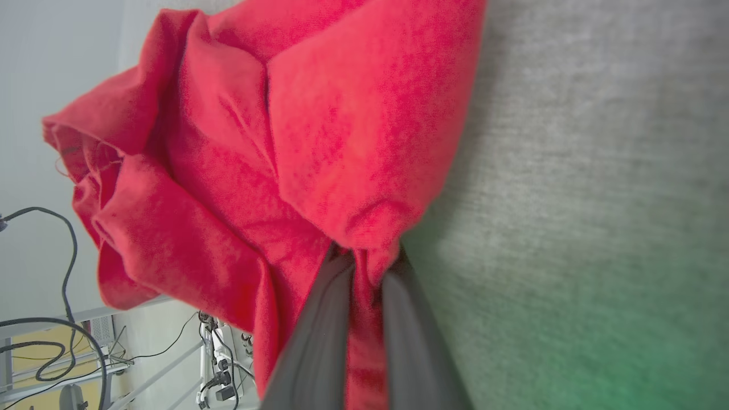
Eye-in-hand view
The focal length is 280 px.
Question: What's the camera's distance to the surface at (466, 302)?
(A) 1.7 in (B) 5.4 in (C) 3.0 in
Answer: C

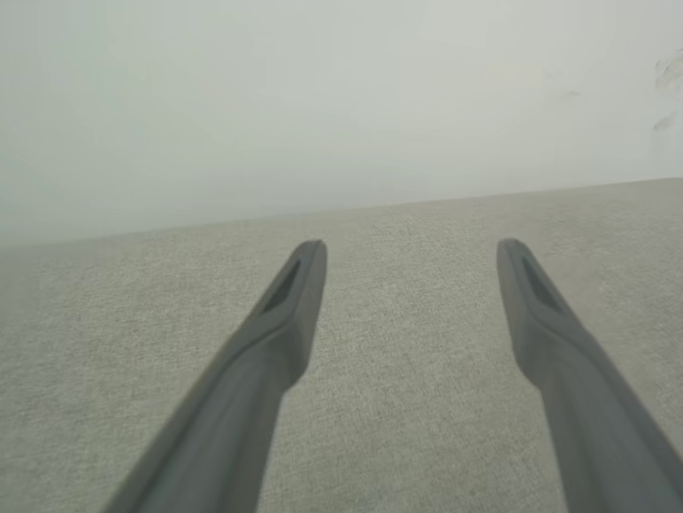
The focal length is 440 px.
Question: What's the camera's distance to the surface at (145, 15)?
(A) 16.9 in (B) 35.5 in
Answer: A

